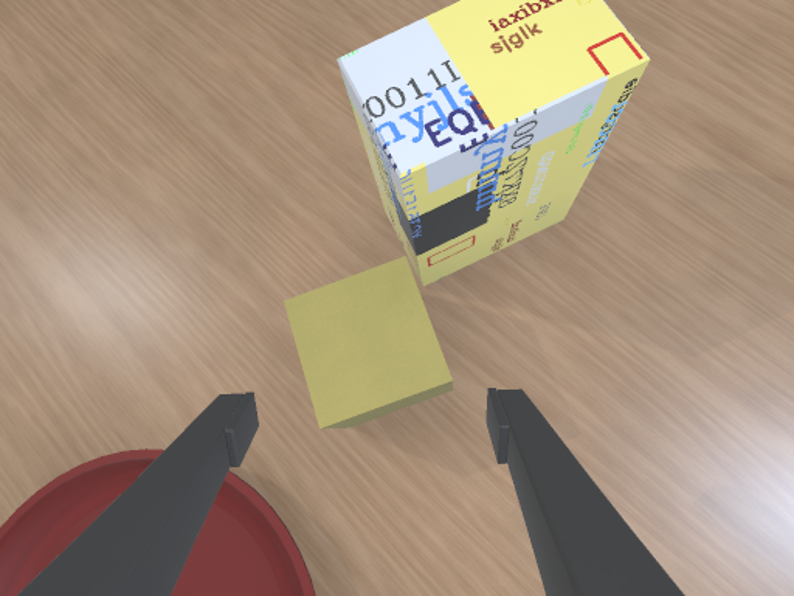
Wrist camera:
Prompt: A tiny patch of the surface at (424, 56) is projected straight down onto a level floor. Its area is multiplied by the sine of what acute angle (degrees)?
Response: 90 degrees

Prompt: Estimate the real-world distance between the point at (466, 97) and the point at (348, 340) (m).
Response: 0.09 m

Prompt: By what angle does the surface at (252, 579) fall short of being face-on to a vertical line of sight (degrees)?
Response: 0 degrees

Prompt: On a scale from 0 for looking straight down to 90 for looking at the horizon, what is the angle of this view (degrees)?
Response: 17 degrees

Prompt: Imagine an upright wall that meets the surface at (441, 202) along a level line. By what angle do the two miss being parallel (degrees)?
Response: 0 degrees

